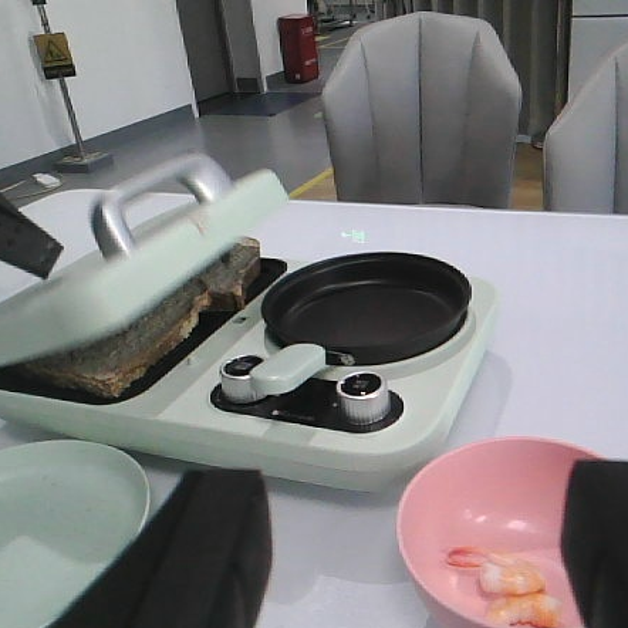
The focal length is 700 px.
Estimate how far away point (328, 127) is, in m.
1.709
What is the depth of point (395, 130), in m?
1.783
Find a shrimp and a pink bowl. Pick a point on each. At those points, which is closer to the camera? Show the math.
Shrimp: at (506, 574), depth: about 36.3 cm
Pink bowl: at (493, 493), depth: about 40.4 cm
Comparison: 36.3 < 40.4
Answer: shrimp
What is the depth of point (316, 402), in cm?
44.9
